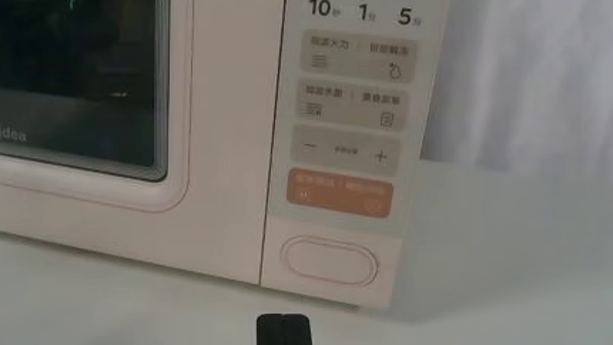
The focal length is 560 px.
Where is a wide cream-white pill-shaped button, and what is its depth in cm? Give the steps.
Position in the image: (314, 258)
Endpoints: (282, 251), (377, 270)
Size in pixels = sqrt((377 - 282)^2 + (270 - 251)^2) = 97 px
True size: about 5.7 cm
Depth = focal length * true size / size in pixels = 560 * 5.7 / 97 = 32.9 cm
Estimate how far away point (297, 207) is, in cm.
32.6
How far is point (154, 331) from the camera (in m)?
0.33
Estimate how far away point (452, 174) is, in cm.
55.7
